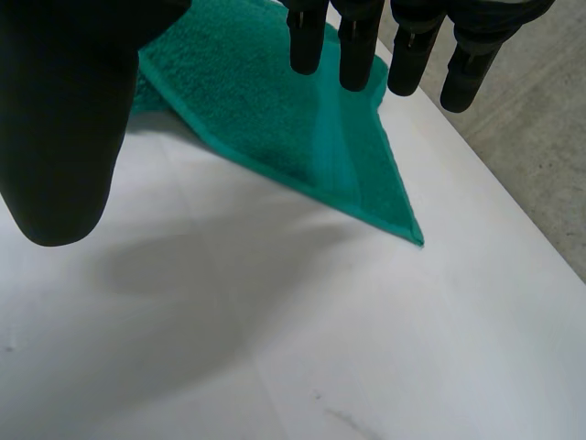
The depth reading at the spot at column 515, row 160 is 50.8 centimeters.
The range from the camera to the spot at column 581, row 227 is 49.6 centimeters.
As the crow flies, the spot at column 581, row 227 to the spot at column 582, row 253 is 3.6 centimeters.
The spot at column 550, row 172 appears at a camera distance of 48.9 centimeters.
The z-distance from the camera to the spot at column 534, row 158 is 49.3 centimeters.
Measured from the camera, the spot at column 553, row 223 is 51.5 centimeters away.
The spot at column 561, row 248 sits 51.0 centimeters from the camera.
